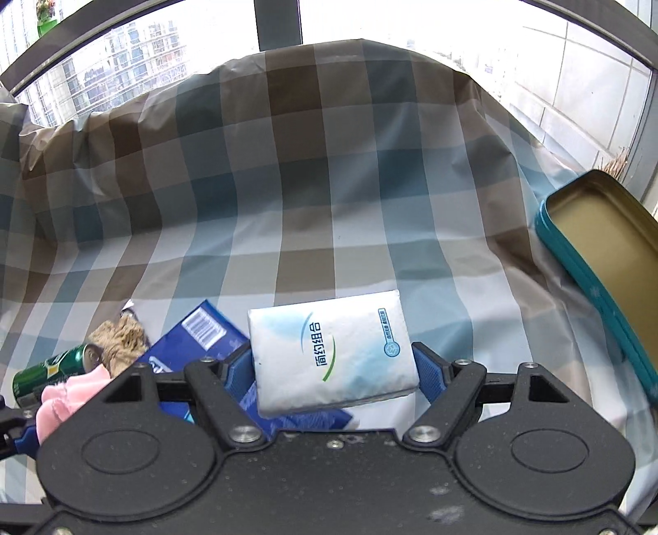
Q1. For this image, determine the depth of the checked cloth at pixel (287,205). Answer in millimeters. A rough figure will do. Answer in a sentence.
A1. By my estimate, the checked cloth at pixel (287,205) is 394 millimetres from the camera.

Q2. For this image, determine the depth of the white tissue pack at pixel (331,353). Answer in millimeters. A rough figure will do. Answer in a sentence.
A2. By my estimate, the white tissue pack at pixel (331,353) is 118 millimetres from the camera.

Q3. For this image, determine the depth of the open teal tin at pixel (596,243). Answer in millimeters. A rough figure will do. Answer in a sentence.
A3. By my estimate, the open teal tin at pixel (596,243) is 291 millimetres from the camera.

Q4. For this image, determine the depth of the spot at (318,209). Answer in millimeters. A rough figure will do. Answer in a sentence.
A4. By my estimate, the spot at (318,209) is 390 millimetres from the camera.

Q5. For this image, determine the depth of the spot at (475,336). Answer in millimeters. A rough figure will do. Answer in a sentence.
A5. By my estimate, the spot at (475,336) is 261 millimetres from the camera.

Q6. For this image, determine the depth of the spot at (155,366). Answer in millimeters. A rough figure will do. Answer in a sentence.
A6. By my estimate, the spot at (155,366) is 198 millimetres from the camera.

Q7. Which one is more in the foreground, the spot at (543,397) or the spot at (137,273)? Answer in a sentence.
A7. Of the spot at (137,273) and the spot at (543,397), the one nearer the lens is the spot at (543,397).

